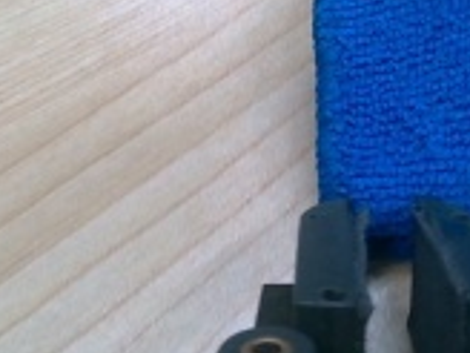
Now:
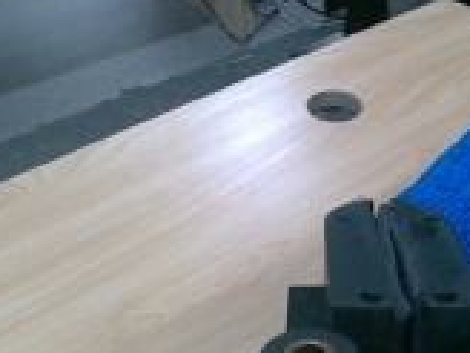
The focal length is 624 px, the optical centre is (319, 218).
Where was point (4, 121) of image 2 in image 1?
out of view
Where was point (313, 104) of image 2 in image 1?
out of view
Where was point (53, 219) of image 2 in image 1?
out of view
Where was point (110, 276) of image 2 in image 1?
out of view
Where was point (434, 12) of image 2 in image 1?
out of view
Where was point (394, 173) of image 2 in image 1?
out of view
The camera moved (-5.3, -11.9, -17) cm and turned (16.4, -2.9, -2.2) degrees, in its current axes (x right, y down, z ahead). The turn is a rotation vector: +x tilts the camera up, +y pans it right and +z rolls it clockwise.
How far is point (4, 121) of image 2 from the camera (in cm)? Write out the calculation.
Match in image 1: out of view, so can't triangulate
Depth ≈ 151.2 cm
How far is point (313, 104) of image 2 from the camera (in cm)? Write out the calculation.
Match in image 1: out of view, so can't triangulate
Depth ≈ 55.1 cm
